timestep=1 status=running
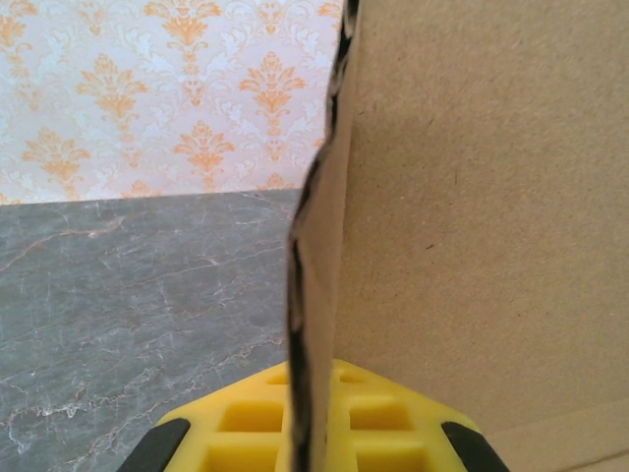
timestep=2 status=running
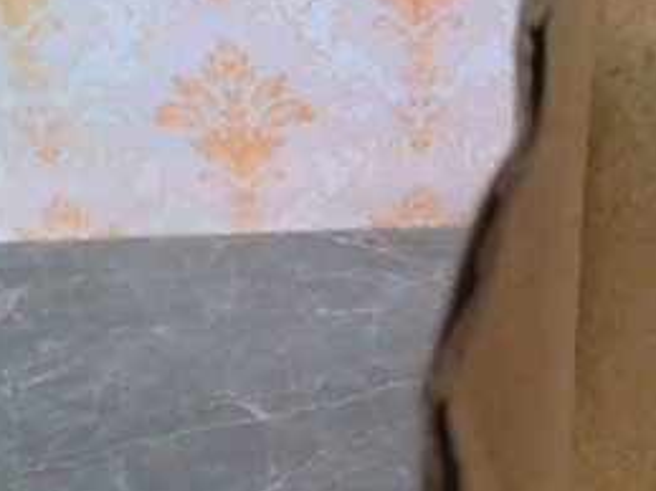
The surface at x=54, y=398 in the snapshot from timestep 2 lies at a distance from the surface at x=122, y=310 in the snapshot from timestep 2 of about 2 inches.
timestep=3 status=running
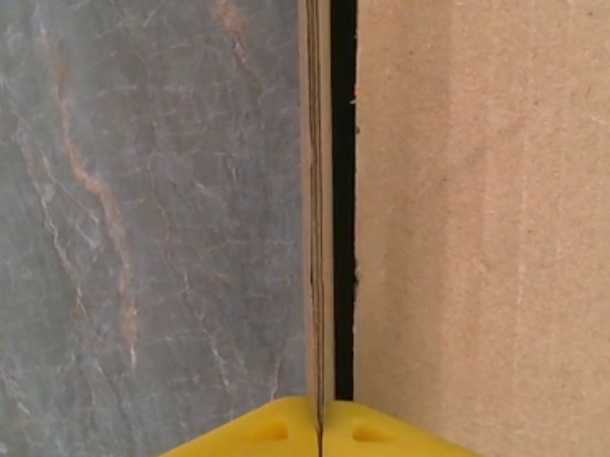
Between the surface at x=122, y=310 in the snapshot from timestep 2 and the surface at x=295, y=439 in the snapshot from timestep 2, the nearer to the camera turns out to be the surface at x=295, y=439 in the snapshot from timestep 2.
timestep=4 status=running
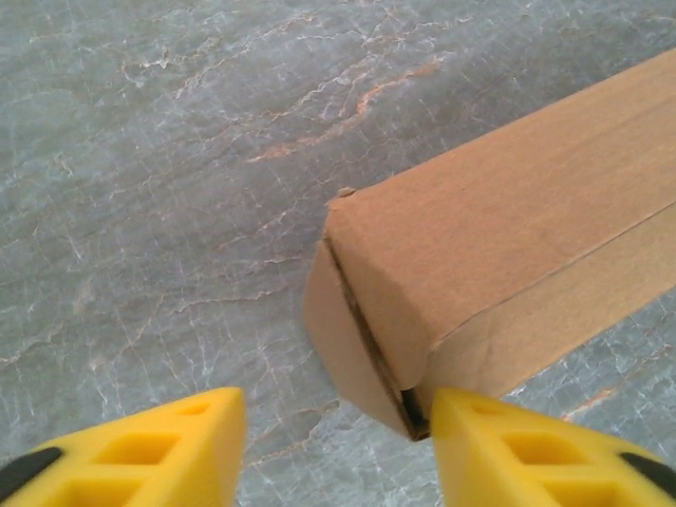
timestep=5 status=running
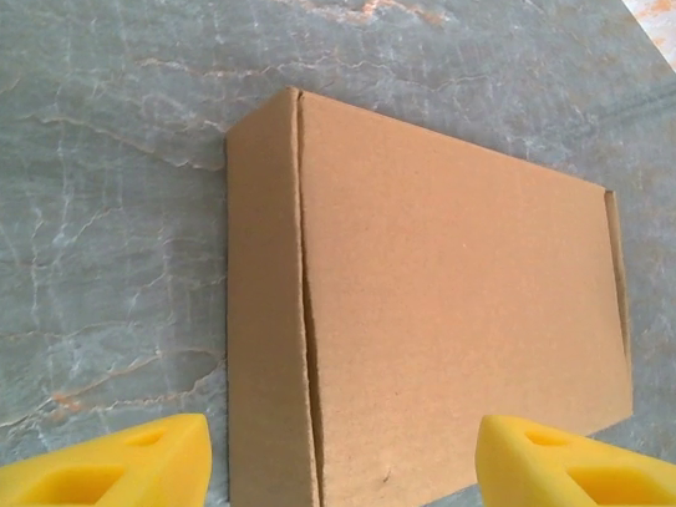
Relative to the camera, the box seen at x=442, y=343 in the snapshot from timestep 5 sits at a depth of 8 inches.
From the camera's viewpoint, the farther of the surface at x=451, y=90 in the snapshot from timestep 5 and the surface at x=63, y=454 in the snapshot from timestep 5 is the surface at x=451, y=90 in the snapshot from timestep 5.
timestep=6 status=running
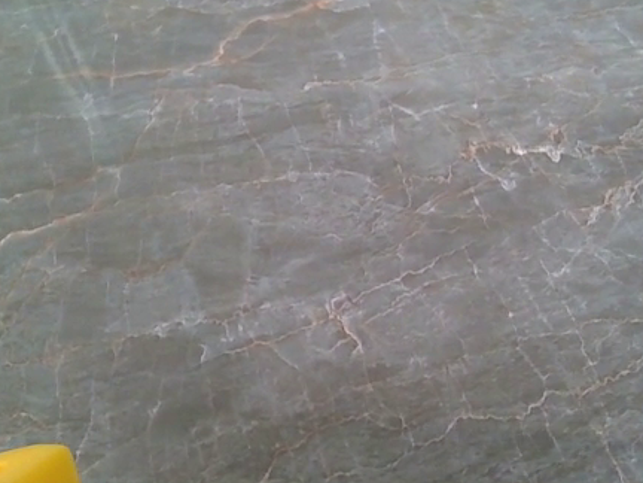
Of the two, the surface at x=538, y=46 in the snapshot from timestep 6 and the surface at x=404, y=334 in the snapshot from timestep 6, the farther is the surface at x=538, y=46 in the snapshot from timestep 6.
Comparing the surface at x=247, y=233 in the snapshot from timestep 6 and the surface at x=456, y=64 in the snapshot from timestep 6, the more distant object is the surface at x=456, y=64 in the snapshot from timestep 6.
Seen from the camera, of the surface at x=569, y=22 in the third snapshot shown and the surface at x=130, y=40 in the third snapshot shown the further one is the surface at x=130, y=40 in the third snapshot shown.
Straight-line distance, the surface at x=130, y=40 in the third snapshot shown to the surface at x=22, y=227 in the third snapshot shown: 5 inches.
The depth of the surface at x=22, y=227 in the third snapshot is 14 inches.
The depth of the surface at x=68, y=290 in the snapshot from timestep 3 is 14 inches.
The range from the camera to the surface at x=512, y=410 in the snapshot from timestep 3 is 5 inches.
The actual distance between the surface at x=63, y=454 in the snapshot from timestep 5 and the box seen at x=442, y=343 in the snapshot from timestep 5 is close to 6 inches.
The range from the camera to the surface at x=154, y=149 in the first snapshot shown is 15 inches.
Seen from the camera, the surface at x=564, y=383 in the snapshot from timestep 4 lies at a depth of 10 inches.
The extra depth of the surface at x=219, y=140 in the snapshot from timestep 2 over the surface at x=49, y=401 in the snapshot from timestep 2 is 3 inches.
